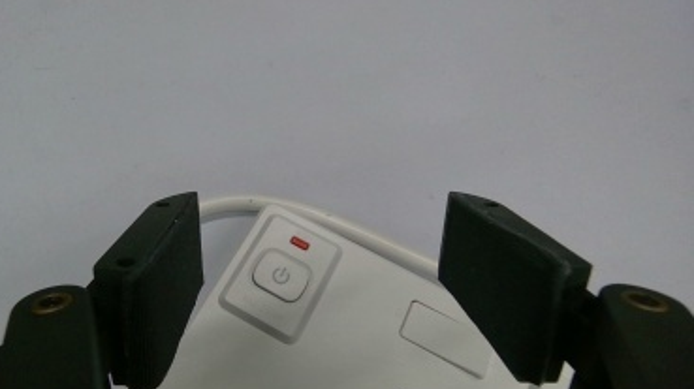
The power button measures 2 centimetres across.
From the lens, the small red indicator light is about 14 centimetres away.
